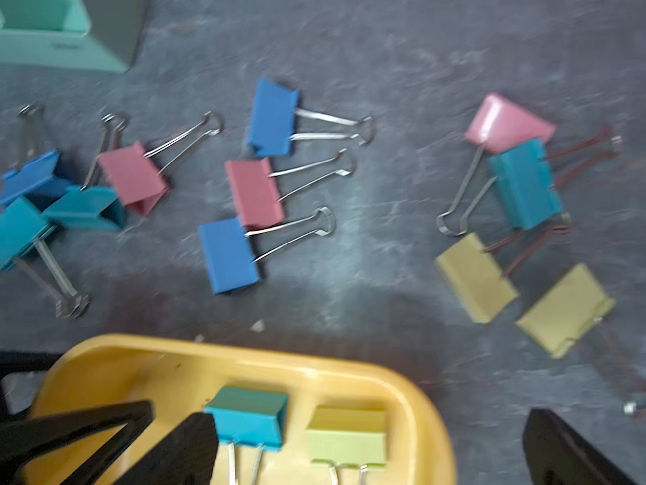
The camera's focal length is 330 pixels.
<question>Please report the distance between the lens and the surface at (597, 398).</question>
<answer>Roughly 201 millimeters.</answer>
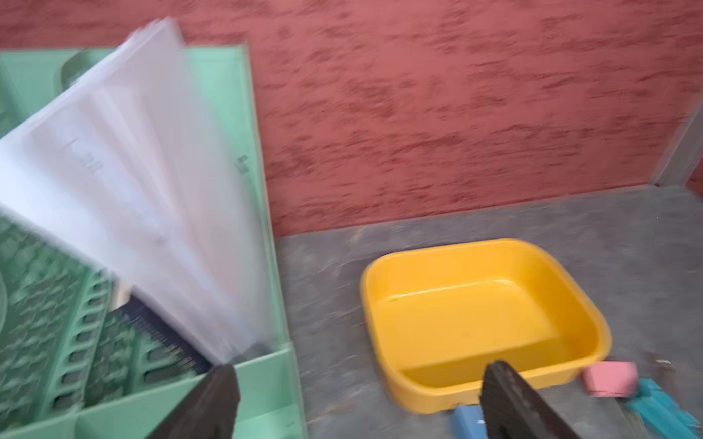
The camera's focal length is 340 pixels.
<question>Please report the distance between the lens and the surface at (611, 320).</question>
<answer>Roughly 455 millimeters.</answer>
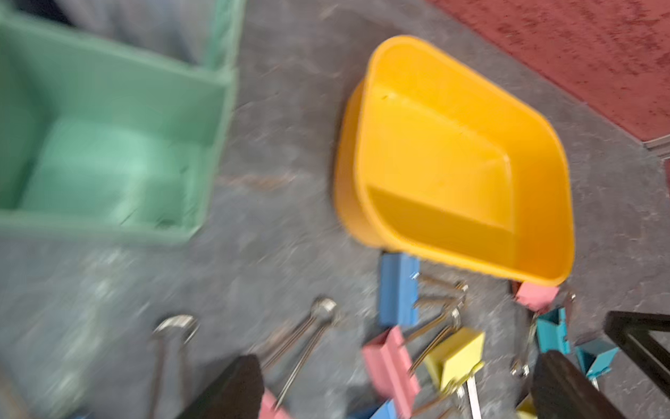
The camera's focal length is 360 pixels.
<question>Please report the distance between the lens and the surface at (386, 267).</question>
<answer>Roughly 297 millimeters.</answer>
